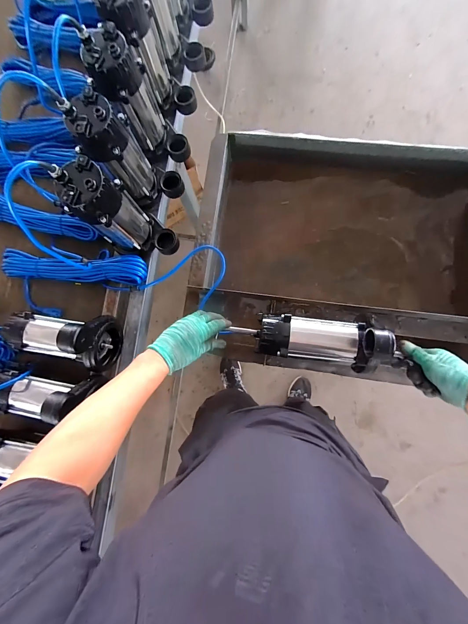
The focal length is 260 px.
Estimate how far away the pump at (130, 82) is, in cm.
56.9
